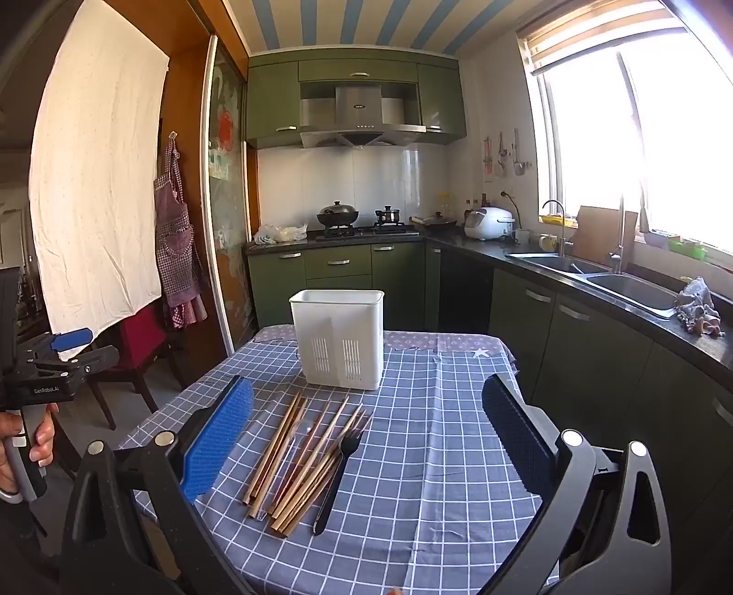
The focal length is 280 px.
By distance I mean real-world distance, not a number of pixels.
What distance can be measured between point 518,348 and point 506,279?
0.936 ft

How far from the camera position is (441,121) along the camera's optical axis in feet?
6.13

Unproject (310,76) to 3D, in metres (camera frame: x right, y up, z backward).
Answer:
(-0.407, 1.730, -1.621)

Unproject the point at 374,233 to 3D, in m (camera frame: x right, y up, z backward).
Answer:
(0.074, 0.509, -2.062)

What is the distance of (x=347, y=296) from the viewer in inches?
18.54

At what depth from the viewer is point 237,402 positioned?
0.09 meters

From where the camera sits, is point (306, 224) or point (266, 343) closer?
point (266, 343)

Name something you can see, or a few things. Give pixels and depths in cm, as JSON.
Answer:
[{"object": "white rectangular plastic utensil holder", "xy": [339, 339], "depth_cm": 43.7}, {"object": "black plastic fork", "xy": [337, 481], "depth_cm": 28.4}, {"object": "table", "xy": [435, 458], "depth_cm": 31.1}]

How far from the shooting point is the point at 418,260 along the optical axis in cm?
202.9

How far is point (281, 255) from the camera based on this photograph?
6.208ft

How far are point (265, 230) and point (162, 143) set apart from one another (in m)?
1.08

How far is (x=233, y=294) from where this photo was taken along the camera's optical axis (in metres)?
1.60

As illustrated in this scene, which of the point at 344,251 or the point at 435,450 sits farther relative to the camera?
the point at 344,251

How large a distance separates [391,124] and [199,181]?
138.4 cm

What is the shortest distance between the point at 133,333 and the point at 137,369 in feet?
0.60

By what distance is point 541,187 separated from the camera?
1.38 meters

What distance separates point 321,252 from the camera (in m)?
1.93

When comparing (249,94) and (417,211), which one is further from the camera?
(417,211)
